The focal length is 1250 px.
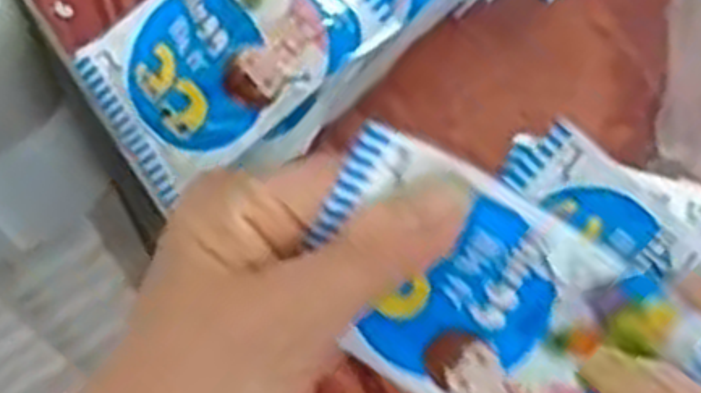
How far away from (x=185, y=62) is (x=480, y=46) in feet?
0.34

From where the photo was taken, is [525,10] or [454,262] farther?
[525,10]

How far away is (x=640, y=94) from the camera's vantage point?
0.44m

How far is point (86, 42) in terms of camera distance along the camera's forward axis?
44.4cm

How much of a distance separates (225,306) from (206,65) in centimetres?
13.6

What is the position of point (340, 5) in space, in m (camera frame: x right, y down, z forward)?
(-0.003, -0.061, 0.406)

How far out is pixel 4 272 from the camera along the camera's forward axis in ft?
2.13

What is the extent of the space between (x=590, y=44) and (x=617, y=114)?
0.03 meters

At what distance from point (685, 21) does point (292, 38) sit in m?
0.13

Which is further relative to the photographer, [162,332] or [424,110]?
[424,110]

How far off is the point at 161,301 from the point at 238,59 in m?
0.12

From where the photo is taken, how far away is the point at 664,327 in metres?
0.30

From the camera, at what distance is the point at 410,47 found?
0.44 m

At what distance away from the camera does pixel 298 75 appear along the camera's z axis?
0.41 meters

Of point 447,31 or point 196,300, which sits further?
point 447,31

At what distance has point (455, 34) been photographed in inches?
17.57

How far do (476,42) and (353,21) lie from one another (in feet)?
0.19

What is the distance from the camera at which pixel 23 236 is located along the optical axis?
2.072 feet

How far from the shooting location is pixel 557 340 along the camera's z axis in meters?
0.32

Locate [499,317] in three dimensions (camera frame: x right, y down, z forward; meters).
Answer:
(0.038, 0.031, 0.320)

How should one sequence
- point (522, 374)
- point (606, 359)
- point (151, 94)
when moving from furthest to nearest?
1. point (151, 94)
2. point (522, 374)
3. point (606, 359)

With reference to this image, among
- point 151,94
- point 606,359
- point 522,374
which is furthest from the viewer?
point 151,94

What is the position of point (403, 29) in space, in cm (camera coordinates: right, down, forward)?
(1.7, -5.4, 41.2)
